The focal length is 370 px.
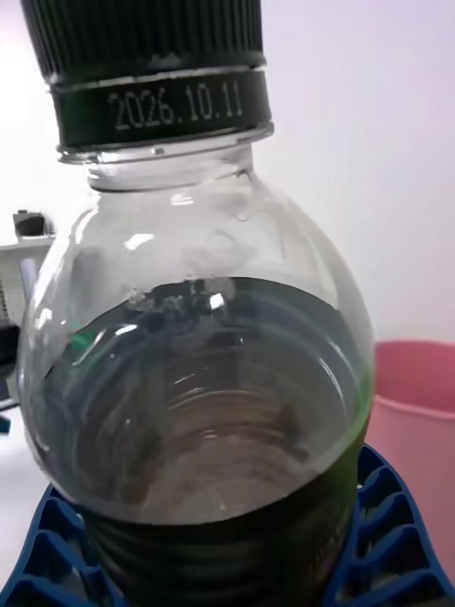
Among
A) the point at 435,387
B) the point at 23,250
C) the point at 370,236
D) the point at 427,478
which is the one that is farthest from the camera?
the point at 23,250

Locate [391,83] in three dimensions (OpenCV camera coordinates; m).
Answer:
(0.220, -0.293, 0.484)

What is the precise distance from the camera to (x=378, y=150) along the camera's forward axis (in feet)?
1.682

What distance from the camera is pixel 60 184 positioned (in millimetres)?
1509

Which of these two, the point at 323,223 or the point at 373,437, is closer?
the point at 373,437

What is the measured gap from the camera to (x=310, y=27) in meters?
0.534

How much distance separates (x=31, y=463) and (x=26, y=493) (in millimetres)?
77

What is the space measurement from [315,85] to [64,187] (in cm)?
121.4

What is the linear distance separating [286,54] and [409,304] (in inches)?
16.67

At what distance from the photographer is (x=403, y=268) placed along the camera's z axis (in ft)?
1.700

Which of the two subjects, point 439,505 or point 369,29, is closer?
point 439,505

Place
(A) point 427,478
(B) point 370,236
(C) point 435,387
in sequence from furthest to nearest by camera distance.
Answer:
(B) point 370,236
(C) point 435,387
(A) point 427,478

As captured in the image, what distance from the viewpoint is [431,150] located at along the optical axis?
1.540 ft

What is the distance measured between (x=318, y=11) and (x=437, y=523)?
2.088 ft

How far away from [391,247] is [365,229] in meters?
0.045

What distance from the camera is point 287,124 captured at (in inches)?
23.61

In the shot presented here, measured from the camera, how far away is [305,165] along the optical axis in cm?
59.6

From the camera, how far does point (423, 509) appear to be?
0.301m

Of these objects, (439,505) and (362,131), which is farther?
(362,131)

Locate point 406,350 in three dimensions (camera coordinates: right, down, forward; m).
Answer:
(0.211, 0.051, 0.428)

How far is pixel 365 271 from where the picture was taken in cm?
55.6

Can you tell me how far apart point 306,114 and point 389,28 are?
0.477 feet

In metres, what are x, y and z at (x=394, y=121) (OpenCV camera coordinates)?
(0.228, -0.246, 0.491)
